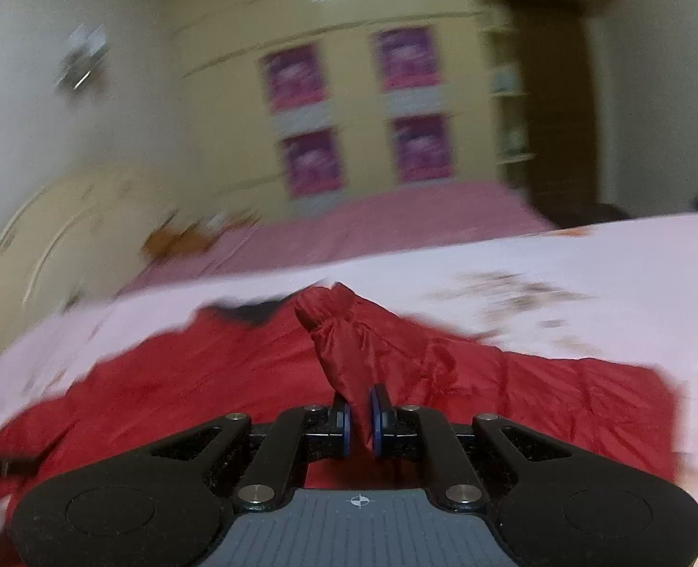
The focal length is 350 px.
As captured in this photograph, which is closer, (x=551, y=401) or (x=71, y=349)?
(x=551, y=401)

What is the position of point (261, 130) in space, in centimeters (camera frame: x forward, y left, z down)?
(224.0, 60.4, -105.5)

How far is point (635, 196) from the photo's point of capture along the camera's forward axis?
2182 mm

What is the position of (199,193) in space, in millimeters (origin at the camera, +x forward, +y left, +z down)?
(2148, 982, -605)

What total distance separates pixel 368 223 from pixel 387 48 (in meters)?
1.276

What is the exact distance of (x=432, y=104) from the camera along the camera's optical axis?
2053 millimetres

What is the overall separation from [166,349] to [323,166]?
6.867ft

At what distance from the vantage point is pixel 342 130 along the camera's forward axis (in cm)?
220.2

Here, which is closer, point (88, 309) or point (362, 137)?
point (88, 309)

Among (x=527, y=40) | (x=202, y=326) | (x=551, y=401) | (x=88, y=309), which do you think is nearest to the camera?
(x=551, y=401)

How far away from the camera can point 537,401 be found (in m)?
0.245

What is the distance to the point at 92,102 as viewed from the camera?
1.224 m

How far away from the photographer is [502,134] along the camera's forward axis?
2.081 metres

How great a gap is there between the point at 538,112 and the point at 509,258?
2.580 metres

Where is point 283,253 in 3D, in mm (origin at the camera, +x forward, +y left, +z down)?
(1539, 287, -133)

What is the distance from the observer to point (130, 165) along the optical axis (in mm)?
1495

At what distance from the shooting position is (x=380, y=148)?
88.02 inches

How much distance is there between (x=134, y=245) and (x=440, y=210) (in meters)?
1.468

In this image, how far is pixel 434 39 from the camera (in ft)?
6.028

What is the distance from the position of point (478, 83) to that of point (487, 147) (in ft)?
1.453

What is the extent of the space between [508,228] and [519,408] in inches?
44.41

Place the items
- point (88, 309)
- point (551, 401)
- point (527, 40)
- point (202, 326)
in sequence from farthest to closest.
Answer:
point (527, 40) > point (88, 309) > point (202, 326) > point (551, 401)

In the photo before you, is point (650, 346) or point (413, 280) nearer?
point (650, 346)
